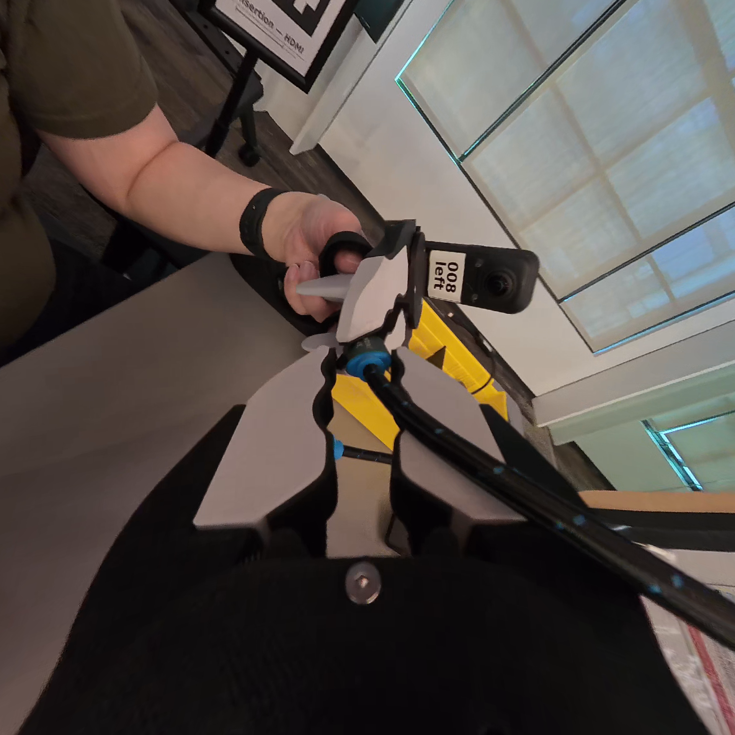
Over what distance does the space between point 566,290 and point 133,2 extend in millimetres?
3576

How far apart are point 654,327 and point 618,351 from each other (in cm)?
34.0

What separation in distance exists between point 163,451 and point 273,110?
2.81 meters

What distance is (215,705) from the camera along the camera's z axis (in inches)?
1.52

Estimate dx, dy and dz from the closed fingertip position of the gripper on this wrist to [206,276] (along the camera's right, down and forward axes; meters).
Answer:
(-0.187, -0.100, 0.215)

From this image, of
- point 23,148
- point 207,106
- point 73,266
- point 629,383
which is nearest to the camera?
point 23,148

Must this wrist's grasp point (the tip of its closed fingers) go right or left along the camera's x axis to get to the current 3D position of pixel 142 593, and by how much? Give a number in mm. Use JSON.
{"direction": "left", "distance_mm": 37}

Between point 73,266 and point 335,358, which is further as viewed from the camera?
point 73,266

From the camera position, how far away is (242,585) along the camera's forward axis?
50 mm

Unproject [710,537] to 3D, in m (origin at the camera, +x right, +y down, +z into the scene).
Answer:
(0.380, 0.188, 0.341)

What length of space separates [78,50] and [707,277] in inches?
149.10

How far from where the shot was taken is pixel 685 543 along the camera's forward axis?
1.137 feet

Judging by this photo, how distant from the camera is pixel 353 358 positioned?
13.1 cm

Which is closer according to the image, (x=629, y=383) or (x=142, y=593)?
(x=142, y=593)

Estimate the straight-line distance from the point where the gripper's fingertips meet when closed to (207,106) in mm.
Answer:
2368

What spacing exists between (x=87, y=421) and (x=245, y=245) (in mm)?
196

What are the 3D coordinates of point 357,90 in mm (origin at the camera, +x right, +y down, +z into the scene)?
(-74, -2009, 2239)

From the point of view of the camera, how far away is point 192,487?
70mm

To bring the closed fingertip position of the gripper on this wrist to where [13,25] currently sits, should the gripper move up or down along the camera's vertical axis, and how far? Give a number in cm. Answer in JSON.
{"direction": "up", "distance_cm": 21.6}

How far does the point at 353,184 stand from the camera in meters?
2.73

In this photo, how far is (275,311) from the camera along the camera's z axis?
41.0 cm

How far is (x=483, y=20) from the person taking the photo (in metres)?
1.93

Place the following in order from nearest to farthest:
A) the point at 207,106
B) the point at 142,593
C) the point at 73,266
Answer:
1. the point at 142,593
2. the point at 73,266
3. the point at 207,106

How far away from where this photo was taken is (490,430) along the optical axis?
0.09 m

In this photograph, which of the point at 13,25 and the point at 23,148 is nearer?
the point at 13,25

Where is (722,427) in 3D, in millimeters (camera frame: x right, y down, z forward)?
(3800, 645, 3300)

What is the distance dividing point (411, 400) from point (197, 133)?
132.4 centimetres
